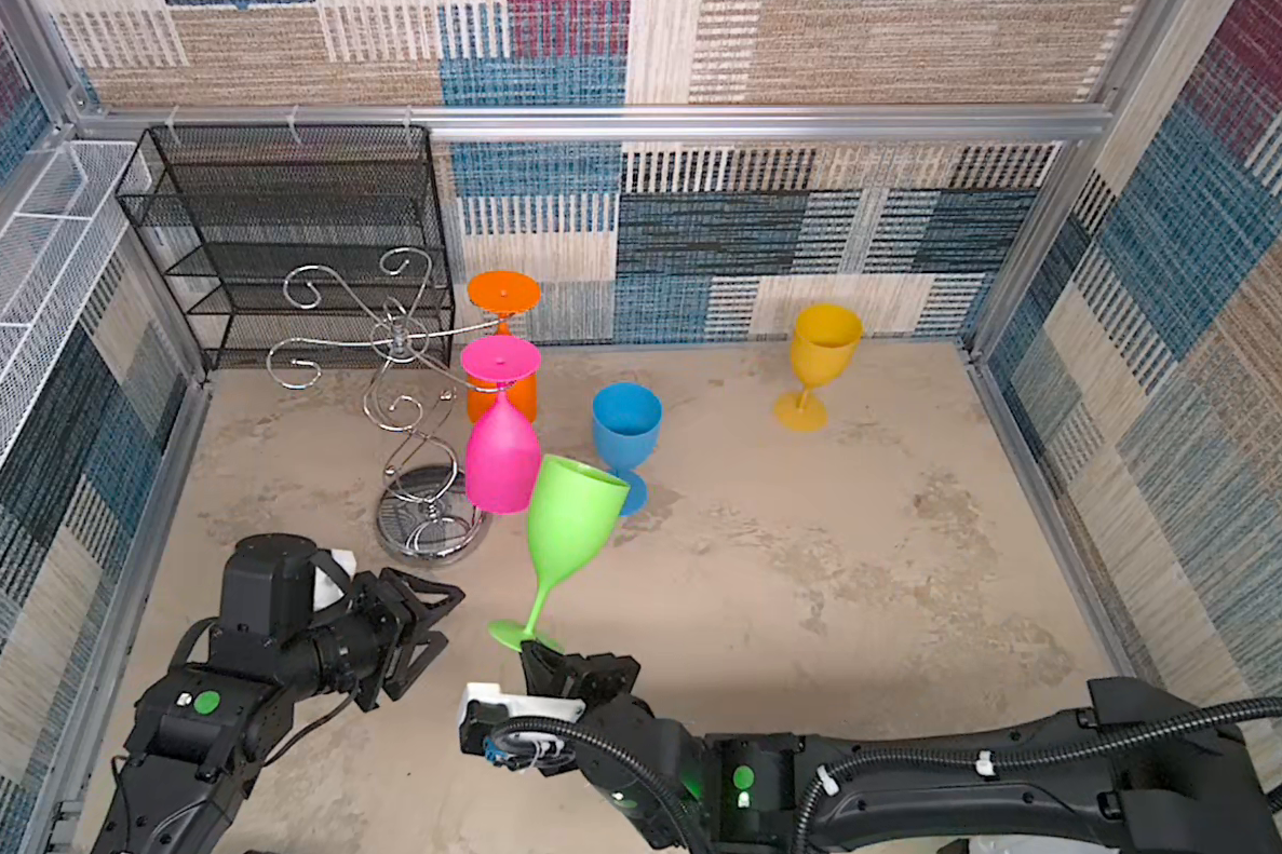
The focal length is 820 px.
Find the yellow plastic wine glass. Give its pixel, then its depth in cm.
(823, 344), 102.4 cm
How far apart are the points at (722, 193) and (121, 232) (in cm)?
72.9
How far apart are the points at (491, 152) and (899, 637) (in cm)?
76.4
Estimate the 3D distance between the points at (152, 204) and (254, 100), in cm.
16.8
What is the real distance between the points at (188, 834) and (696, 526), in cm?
70.3
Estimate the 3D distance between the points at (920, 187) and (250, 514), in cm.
97.9
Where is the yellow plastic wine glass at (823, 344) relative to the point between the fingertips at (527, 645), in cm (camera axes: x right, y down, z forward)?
35.8, -29.7, 29.7
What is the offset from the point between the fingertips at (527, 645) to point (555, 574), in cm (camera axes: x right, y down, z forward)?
2.5, -6.0, 1.2
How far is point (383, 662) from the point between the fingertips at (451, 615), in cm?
10.4
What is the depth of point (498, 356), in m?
0.78
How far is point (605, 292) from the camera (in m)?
1.21
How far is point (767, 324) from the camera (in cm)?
126.2
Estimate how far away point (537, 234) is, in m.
1.13
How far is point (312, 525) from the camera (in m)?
1.05
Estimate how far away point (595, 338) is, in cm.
127.9
